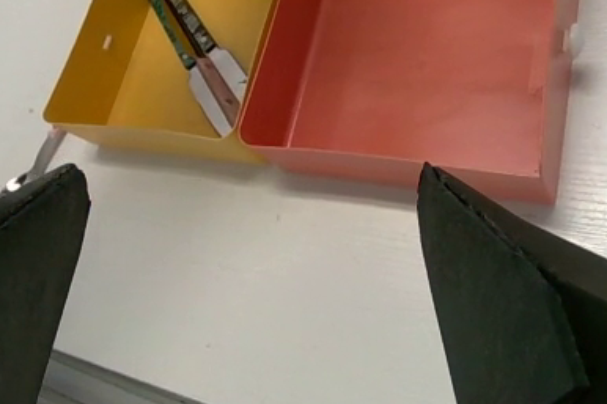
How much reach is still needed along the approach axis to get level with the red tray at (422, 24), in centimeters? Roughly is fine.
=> about 26 centimeters
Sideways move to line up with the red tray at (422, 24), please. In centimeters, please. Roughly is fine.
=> 11 centimeters right
